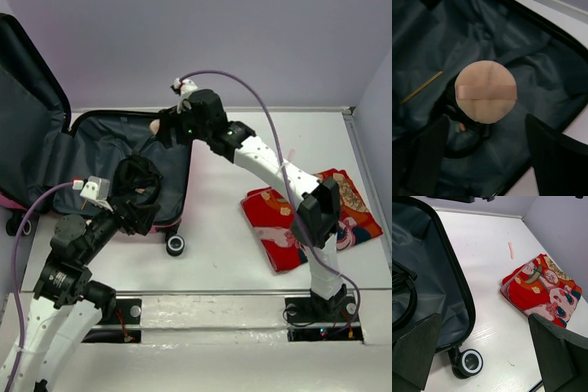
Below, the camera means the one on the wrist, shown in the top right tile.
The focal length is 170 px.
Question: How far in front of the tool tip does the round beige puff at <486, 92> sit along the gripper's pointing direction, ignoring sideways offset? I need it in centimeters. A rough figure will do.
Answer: The round beige puff at <486, 92> is 3 centimeters ahead.

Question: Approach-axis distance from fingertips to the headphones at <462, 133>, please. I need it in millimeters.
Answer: 98 millimeters more.

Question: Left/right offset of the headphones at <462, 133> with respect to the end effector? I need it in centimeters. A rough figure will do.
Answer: About 6 centimeters to the left, I think.

